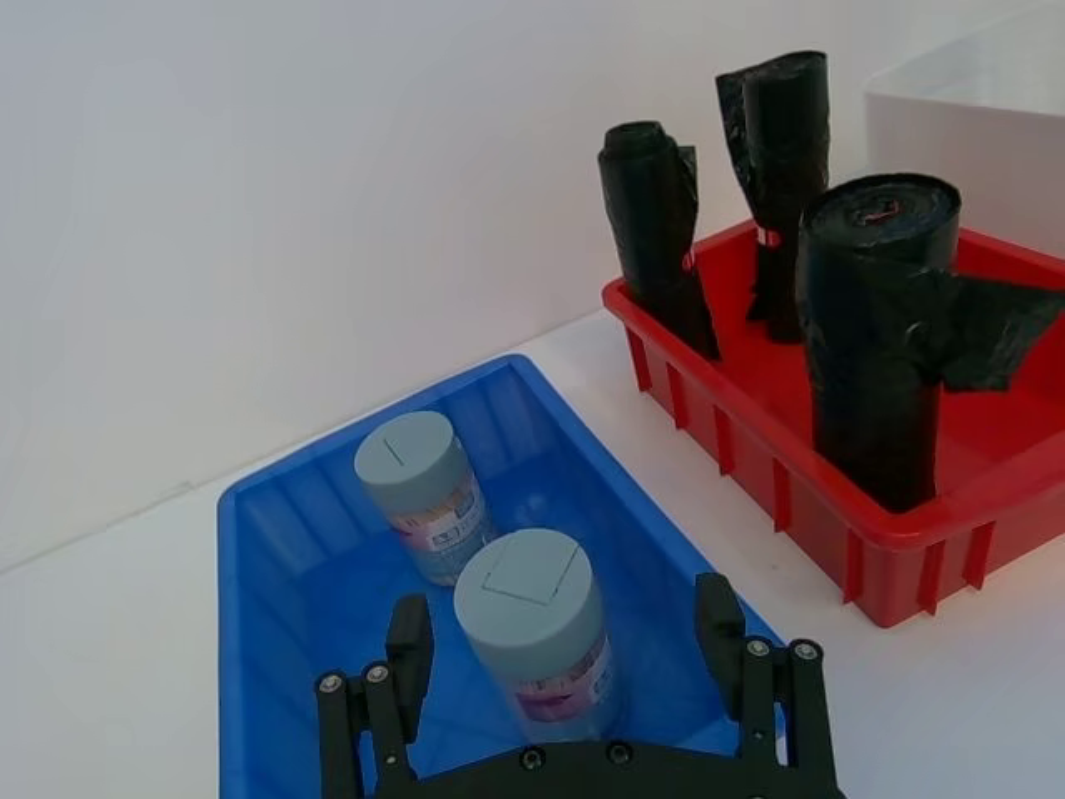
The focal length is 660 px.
width across the grey-blue lid at (526, 591):
4.6 centimeters
the blue box vs the grey-blue lid at (526, 591) closest:
the grey-blue lid
